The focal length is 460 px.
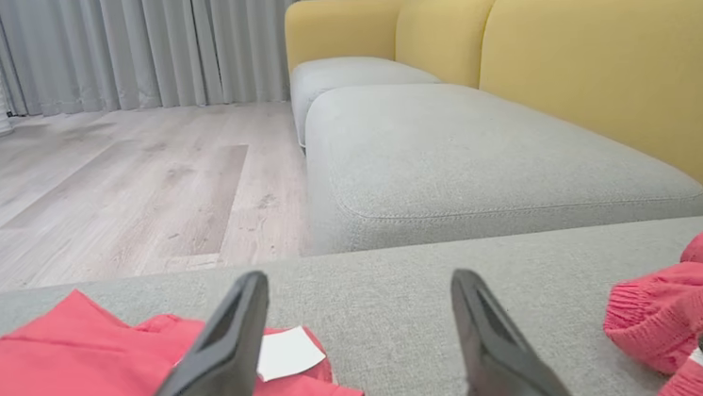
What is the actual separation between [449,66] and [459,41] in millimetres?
116

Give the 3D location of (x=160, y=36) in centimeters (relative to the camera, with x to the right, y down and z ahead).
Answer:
(-132.4, -111.8, 333.5)

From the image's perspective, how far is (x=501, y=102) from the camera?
1218mm

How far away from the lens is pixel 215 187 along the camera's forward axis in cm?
172.5

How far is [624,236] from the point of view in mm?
406

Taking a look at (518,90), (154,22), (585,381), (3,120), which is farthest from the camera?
(154,22)

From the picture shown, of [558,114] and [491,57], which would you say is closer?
[558,114]

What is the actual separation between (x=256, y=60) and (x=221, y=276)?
10.905 ft

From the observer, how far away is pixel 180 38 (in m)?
3.355

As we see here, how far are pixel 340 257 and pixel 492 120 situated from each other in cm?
64.2

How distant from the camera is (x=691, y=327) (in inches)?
8.28

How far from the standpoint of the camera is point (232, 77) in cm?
348.9

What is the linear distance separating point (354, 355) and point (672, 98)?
2.653ft

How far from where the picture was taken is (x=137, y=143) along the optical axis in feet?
7.982

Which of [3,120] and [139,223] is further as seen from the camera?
[3,120]

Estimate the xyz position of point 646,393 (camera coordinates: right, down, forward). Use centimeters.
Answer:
(14.8, 9.7, 21.6)

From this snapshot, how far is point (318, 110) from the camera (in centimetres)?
130.0

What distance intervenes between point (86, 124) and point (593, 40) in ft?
9.629

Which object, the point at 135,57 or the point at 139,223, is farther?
the point at 135,57

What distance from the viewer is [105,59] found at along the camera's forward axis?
332.8 cm

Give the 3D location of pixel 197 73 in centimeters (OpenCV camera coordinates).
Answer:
(-110.9, -89.5, 344.8)

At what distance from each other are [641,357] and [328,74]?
1887 millimetres

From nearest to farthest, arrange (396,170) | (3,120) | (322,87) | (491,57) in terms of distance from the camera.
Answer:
(396,170)
(491,57)
(322,87)
(3,120)
